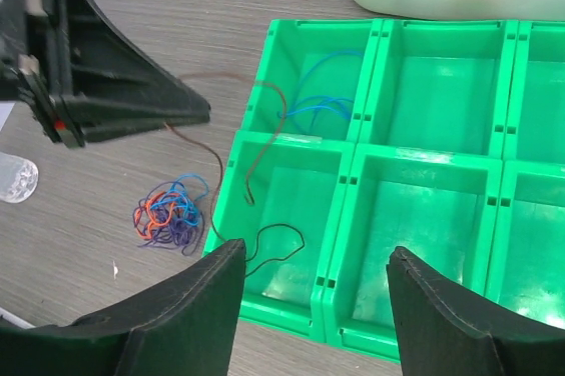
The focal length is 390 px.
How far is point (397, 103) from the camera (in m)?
0.436
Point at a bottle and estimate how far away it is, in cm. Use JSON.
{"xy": [18, 172], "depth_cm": 53.2}
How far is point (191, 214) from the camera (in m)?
0.439
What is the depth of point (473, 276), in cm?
29.5
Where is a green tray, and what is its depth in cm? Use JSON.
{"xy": [493, 189], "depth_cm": 30.4}
